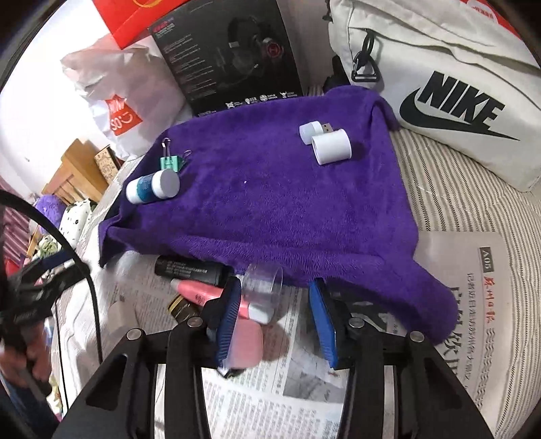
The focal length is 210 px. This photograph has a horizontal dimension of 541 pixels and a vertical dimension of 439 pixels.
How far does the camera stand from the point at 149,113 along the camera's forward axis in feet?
0.919

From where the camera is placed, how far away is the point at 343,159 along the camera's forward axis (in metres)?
0.185

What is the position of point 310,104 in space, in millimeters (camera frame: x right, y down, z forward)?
(43, -153, 218)

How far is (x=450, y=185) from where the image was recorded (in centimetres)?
14.5

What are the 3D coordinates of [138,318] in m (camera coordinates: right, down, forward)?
(-0.136, 0.089, 0.162)

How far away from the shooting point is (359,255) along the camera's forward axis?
0.103 meters

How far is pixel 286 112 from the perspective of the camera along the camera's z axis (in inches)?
9.15

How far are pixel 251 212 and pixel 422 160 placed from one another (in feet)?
0.606

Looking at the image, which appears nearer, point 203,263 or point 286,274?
point 286,274

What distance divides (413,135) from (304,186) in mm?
160

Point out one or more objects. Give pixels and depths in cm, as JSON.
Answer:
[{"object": "pink tube", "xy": [199, 292], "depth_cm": 14.1}]

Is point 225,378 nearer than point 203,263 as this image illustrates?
Yes

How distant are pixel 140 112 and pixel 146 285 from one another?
29.3 centimetres

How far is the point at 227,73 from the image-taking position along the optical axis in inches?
10.11

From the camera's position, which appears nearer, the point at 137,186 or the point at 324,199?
the point at 324,199

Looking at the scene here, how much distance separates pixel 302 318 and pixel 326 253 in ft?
0.167

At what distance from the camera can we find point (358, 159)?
0.593 ft

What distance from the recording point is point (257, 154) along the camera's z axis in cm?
22.8
